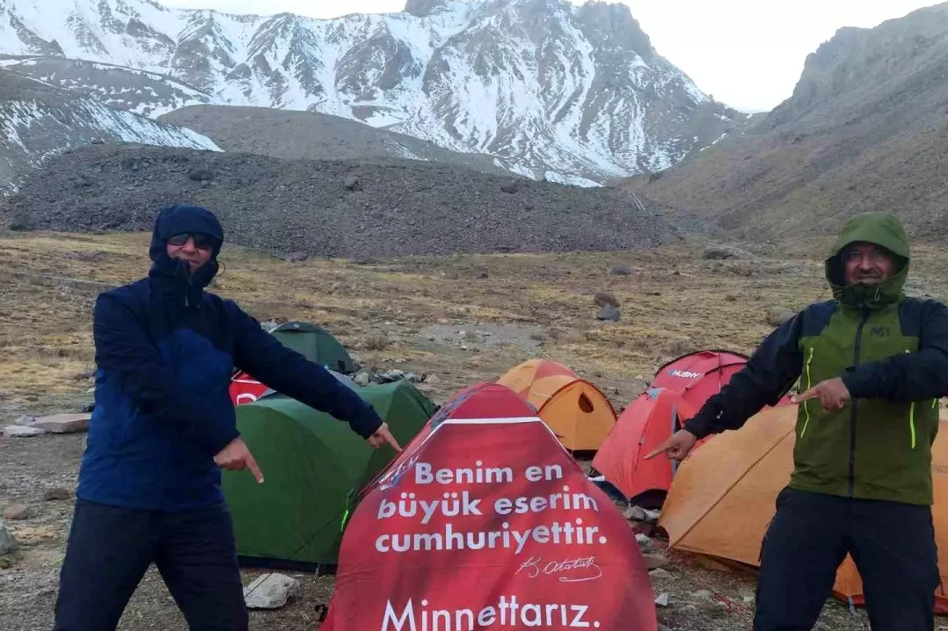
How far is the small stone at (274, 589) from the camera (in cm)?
510.5
